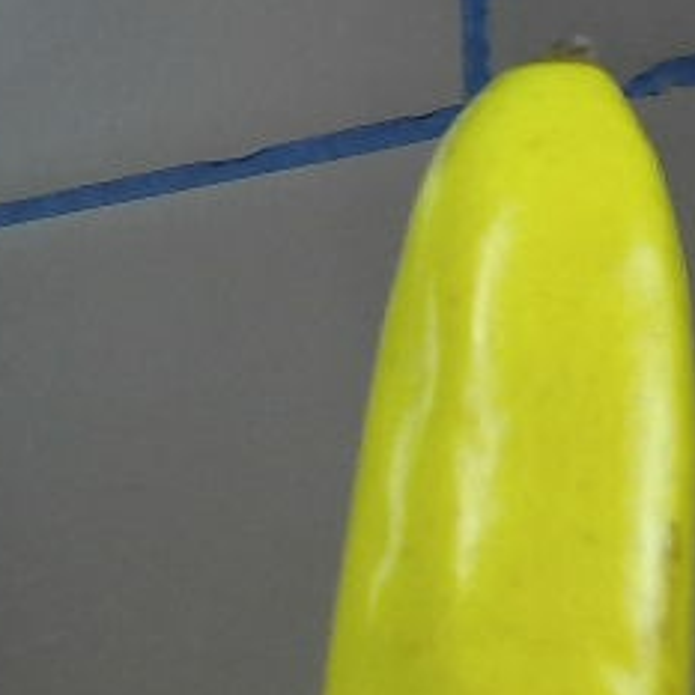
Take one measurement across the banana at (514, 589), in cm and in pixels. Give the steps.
Actual size ≈ 3.3 cm
Edge pixels: (341, 576), (692, 603)
Size in pixels = √((692 − 341)² + (603 − 576)²) = 352 px
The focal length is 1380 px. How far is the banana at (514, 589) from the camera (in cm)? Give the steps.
Distance = focal length × actual size ÷ size in pixels = 1380 × 3.3 ÷ 352 = 12.9 cm
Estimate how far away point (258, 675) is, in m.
0.467
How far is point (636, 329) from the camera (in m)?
0.132
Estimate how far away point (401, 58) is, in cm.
46.8
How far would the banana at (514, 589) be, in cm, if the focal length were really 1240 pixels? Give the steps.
Distance = focal length × actual size ÷ size in pixels = 1240 × 3.3 ÷ 352 = 11.6 cm
